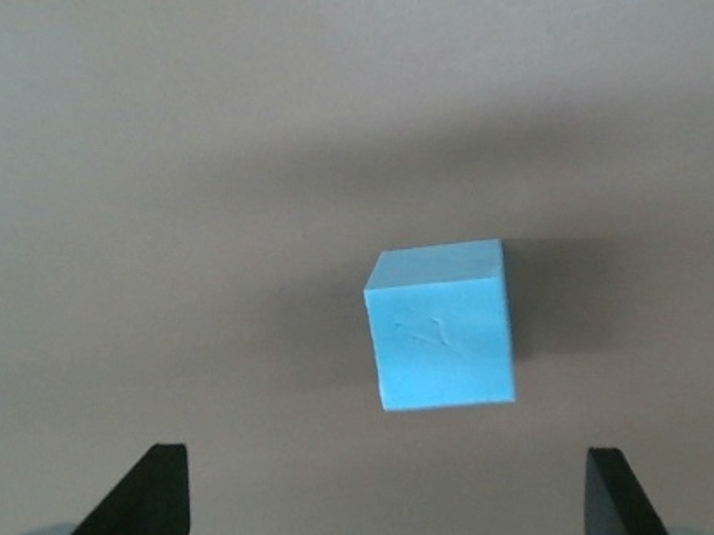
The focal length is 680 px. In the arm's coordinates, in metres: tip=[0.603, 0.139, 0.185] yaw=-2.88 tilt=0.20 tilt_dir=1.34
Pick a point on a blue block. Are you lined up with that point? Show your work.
Blue block: pixel (443, 326)
Spot straight below the gripper: (448, 226)
Offset right in the picture ≈ 0.001 m
Offset up in the picture ≈ -0.029 m
Picture right, in the arm's axes = (cos(yaw), sin(yaw)) = (cos(-2.88), sin(-2.88)) = (-0.966, -0.259)
Picture up, in the arm's axes = (-sin(yaw), cos(yaw)) = (0.259, -0.966)
Move = offset right × picture right + offset up × picture up = 0.001 × (-0.966, -0.259) + (-0.029) × (0.259, -0.966) = (-0.008, 0.028) m
New position = tip + move = (0.603, 0.139) + (-0.008, 0.028) = (0.595, 0.167) m
Length of the move = √((-0.008)² + 0.028²) = 0.029 m
Lined up (within 0.02 m)? 0.029 ≥ 0.02, so no
